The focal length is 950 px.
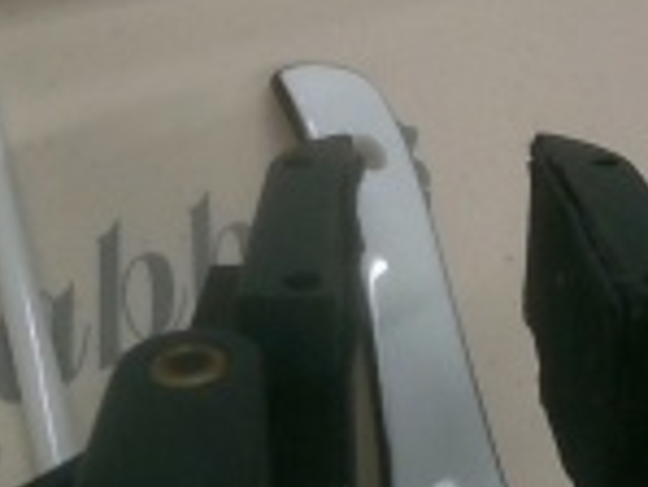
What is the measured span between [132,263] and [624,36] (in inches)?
4.31

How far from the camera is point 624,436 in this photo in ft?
0.241

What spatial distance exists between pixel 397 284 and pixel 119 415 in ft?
0.157

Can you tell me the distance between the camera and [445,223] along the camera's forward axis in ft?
0.481

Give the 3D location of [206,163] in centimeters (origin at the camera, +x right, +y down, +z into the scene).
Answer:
(-1.6, -1.2, 13.3)

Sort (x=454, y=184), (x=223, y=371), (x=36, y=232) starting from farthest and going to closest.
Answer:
(x=454, y=184)
(x=36, y=232)
(x=223, y=371)

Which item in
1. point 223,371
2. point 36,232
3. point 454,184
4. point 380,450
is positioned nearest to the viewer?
point 223,371

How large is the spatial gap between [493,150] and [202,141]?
0.166 ft

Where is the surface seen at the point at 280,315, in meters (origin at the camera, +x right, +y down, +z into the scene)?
(-0.003, 0.006, 0.077)

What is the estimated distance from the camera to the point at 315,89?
5.52 inches

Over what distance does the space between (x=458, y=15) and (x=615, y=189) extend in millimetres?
84

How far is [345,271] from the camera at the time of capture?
8.3 centimetres

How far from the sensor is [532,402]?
0.142 metres

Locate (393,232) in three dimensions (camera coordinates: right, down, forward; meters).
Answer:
(0.008, -0.002, 0.114)

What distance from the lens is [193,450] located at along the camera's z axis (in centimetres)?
6.4

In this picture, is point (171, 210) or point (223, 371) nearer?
point (223, 371)

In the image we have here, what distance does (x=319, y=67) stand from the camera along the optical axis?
143mm

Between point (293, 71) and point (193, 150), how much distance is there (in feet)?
0.067

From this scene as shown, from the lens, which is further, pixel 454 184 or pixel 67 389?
pixel 454 184

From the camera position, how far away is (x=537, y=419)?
14.1 cm

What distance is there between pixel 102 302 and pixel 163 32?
0.138 feet

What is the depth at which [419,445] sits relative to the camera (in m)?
0.097

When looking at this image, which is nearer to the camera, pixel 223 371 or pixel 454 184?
pixel 223 371
